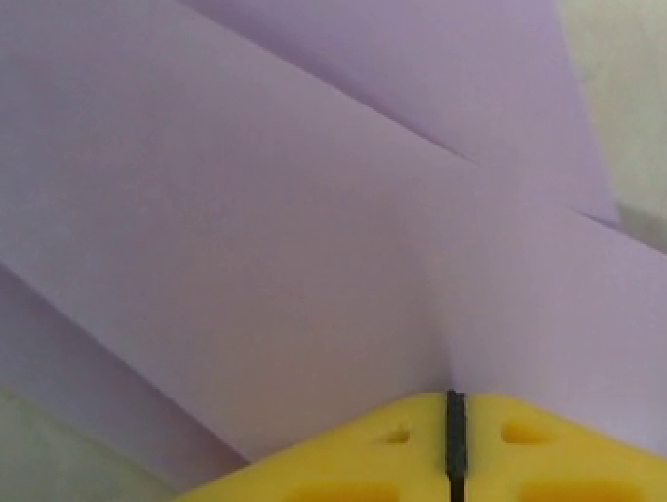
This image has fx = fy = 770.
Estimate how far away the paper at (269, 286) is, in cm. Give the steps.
Actual span ~ 3.7 cm
Edges: (203, 421), (360, 104)
Span in pixels = sqrt((360 - 203)**2 + (421 - 104)**2) = 354 px
Distance = focal length * actual span / span in pixels = 770 * 3.7 / 354 = 8.0 cm
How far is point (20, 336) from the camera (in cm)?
7.0
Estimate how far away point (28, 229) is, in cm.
6.8
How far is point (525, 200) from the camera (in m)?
0.096
